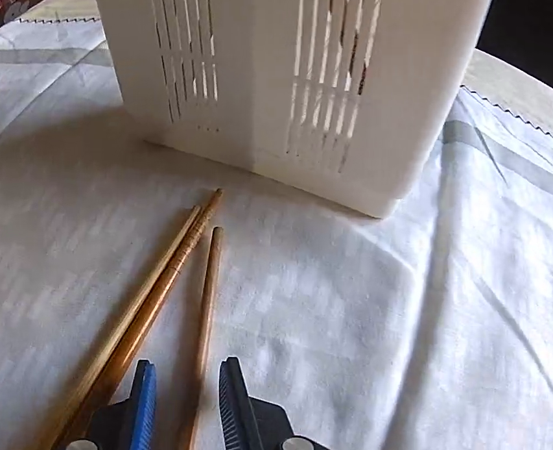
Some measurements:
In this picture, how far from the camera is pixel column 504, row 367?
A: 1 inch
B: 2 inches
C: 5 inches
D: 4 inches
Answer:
C: 5 inches
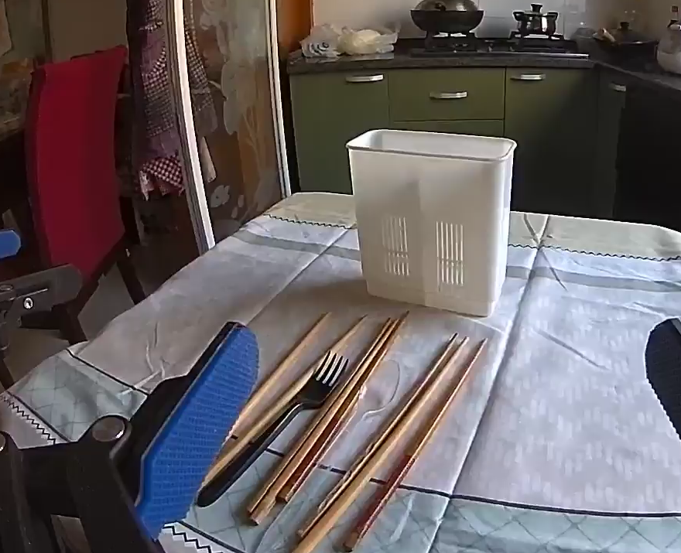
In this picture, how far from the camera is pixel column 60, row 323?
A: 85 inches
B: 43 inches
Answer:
B: 43 inches
